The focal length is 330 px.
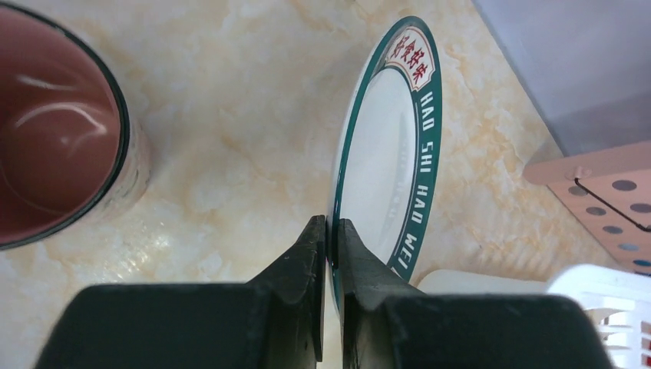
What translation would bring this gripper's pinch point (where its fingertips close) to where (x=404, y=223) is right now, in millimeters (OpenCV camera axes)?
(45, 4, 54)

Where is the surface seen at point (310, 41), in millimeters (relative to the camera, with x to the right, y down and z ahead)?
(-18, -124, 286)

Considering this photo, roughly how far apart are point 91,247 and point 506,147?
0.406 meters

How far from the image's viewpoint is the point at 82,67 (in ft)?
0.463

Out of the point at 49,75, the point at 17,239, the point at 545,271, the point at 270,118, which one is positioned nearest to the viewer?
the point at 17,239

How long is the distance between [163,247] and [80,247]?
50 mm

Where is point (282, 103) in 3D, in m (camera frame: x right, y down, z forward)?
(-0.040, -0.067, 0.274)

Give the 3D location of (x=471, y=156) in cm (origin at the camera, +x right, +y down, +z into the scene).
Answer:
(15.3, -3.1, 35.9)

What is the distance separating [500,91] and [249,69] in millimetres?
287

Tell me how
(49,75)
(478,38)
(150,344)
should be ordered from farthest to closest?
(478,38)
(49,75)
(150,344)

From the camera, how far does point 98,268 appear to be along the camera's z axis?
21.8cm

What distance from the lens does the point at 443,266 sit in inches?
13.25

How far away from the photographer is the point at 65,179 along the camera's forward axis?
0.691 ft

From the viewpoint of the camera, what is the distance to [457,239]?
1.136 feet

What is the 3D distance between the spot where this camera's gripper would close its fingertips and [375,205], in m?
0.045

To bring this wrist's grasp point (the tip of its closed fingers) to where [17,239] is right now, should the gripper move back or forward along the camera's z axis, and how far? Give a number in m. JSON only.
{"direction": "back", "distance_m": 0.035}

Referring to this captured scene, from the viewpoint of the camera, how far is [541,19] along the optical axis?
358 mm

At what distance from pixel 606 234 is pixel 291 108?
1.443 feet

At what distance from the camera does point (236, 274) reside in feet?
0.834

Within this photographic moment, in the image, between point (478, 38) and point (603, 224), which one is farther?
point (603, 224)

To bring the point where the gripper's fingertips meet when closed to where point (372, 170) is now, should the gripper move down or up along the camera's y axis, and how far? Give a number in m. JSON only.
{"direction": "up", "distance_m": 0.027}

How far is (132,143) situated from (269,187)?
143 mm

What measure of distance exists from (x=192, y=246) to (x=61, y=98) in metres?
0.125

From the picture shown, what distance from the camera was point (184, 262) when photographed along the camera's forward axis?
0.786 feet

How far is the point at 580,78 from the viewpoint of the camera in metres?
0.374

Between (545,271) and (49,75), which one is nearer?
(49,75)

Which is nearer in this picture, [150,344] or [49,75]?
[150,344]
